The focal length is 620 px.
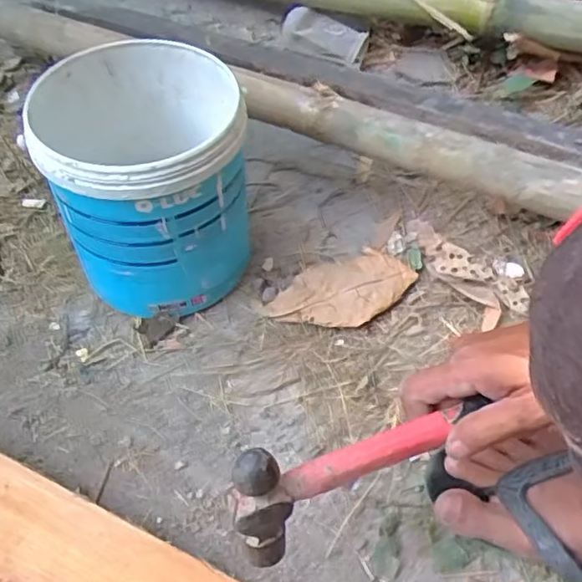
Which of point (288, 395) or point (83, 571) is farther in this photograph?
point (288, 395)

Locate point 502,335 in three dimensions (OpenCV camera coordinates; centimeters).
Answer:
(13.4, 2.8, 38.9)

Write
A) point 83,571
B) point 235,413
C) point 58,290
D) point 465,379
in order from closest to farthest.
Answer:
point 465,379 → point 83,571 → point 235,413 → point 58,290

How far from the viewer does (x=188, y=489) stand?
50.1cm

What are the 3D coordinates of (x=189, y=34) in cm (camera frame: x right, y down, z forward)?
(-12.2, -30.8, 74.1)

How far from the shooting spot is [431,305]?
595 millimetres

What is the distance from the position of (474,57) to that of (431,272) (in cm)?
33.3

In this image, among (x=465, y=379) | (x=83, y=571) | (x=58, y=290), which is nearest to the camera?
(x=465, y=379)

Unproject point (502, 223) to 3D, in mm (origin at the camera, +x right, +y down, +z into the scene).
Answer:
(222, -71, 647)

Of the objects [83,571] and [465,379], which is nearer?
[465,379]

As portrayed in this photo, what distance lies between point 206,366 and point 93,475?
0.13m

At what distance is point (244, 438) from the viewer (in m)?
0.53

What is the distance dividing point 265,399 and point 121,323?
15.8cm

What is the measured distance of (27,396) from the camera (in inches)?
21.43

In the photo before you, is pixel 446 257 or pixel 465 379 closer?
pixel 465 379

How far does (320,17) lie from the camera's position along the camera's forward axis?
79.0 cm

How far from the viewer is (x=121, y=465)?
51.1 cm

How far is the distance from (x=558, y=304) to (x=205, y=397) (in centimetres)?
41.8

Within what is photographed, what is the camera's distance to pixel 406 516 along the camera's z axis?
1.576 feet

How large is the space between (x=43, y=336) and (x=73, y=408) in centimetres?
8.1

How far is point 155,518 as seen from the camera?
488mm

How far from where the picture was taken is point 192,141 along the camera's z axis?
61.1cm

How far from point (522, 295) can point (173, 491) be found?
14.18 inches
